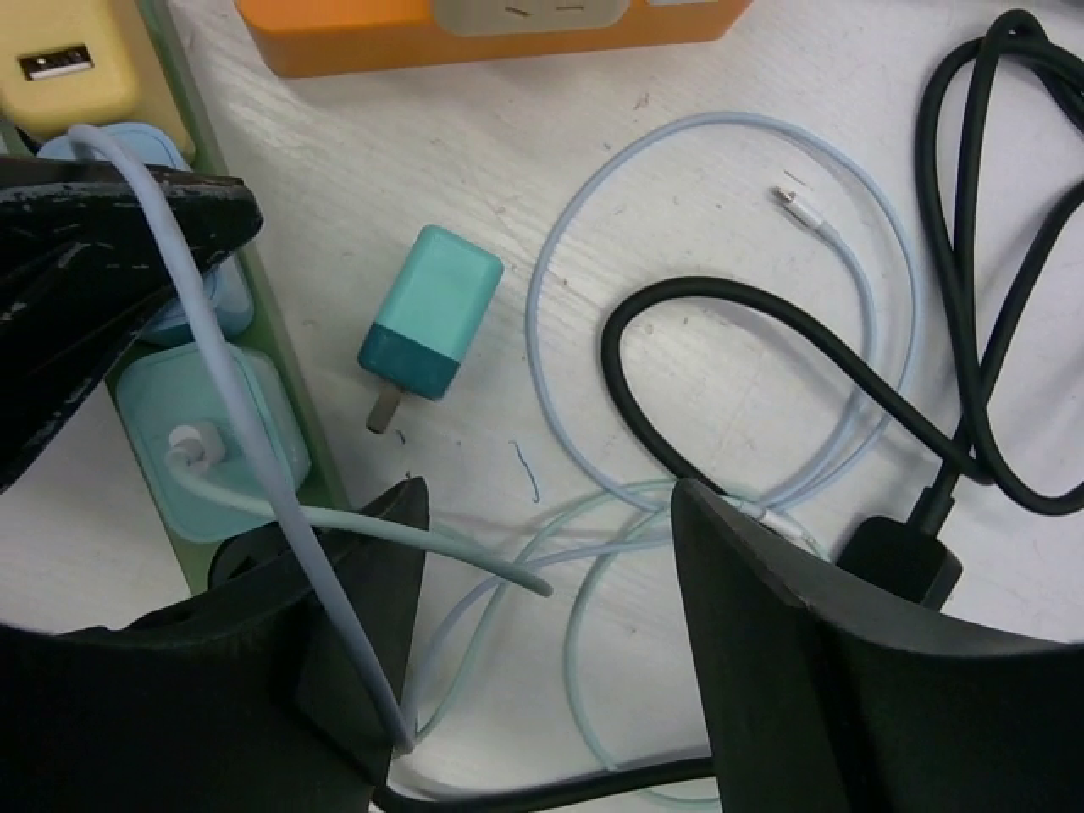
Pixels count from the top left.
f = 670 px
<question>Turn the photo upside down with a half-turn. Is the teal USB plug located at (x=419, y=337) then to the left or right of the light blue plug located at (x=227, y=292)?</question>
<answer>left</answer>
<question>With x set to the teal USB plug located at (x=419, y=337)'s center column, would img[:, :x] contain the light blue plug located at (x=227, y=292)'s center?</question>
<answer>yes</answer>
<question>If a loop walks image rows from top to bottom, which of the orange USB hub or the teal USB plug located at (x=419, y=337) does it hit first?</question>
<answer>the orange USB hub</answer>
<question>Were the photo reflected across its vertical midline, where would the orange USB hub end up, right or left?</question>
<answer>right</answer>
